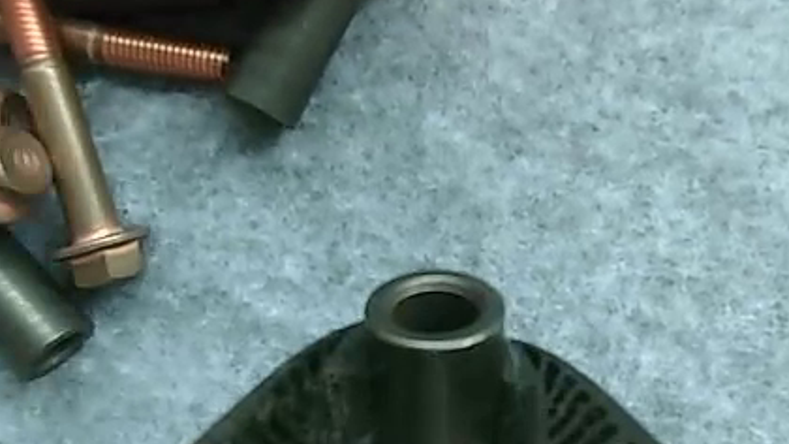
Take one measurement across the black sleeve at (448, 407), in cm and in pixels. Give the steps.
Actual span ≈ 1.9 cm
Edges: (368, 413), (511, 404)
Span in the image = √((511 − 368)² + (413 − 404)²) = 143 px
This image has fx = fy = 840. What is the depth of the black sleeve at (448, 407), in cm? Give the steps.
Distance = focal length × actual span / span in the image = 840 × 1.9 / 143 = 11.2 cm
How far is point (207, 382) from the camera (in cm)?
18.4
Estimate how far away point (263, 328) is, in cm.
18.5
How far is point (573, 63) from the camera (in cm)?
18.8
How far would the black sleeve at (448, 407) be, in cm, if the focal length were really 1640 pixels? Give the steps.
Distance = focal length × actual span / span in the image = 1640 × 1.9 / 143 = 21.8 cm
